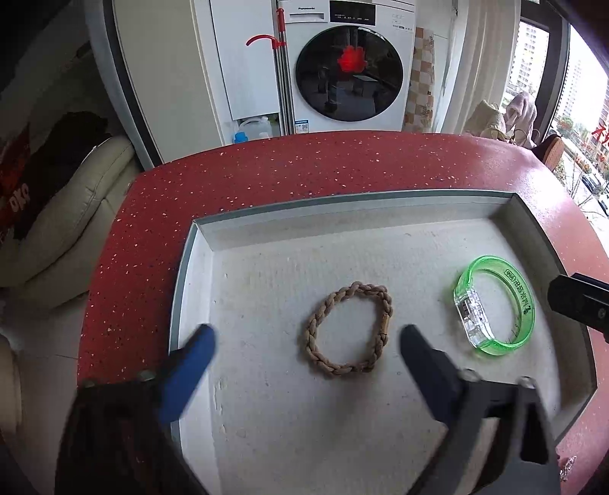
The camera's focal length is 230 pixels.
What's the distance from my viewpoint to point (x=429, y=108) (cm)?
Approx. 94.5 centimetres
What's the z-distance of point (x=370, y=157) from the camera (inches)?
Approx. 9.4 inches
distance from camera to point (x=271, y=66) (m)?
Approx. 0.735 metres
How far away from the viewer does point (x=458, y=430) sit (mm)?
Approx. 43 millimetres
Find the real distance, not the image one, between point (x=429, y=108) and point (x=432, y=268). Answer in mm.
Approx. 1280 millimetres
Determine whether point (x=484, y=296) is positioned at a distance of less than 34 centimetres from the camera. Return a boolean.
True
